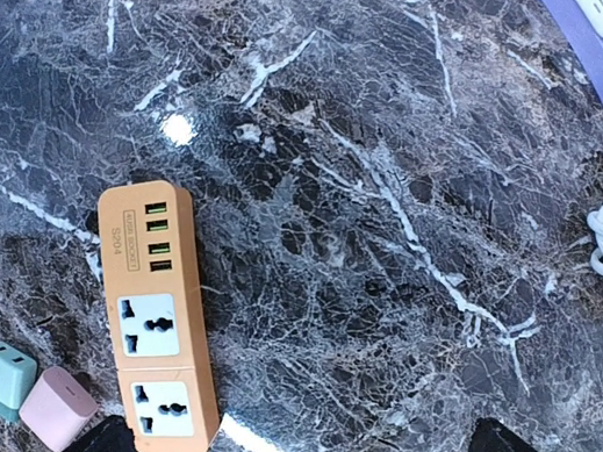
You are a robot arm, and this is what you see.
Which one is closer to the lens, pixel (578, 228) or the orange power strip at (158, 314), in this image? orange power strip at (158, 314)
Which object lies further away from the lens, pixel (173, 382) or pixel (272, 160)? pixel (272, 160)
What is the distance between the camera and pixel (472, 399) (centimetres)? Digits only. 23.0
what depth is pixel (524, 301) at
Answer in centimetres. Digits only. 23.4
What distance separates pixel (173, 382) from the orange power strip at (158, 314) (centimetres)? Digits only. 3.9
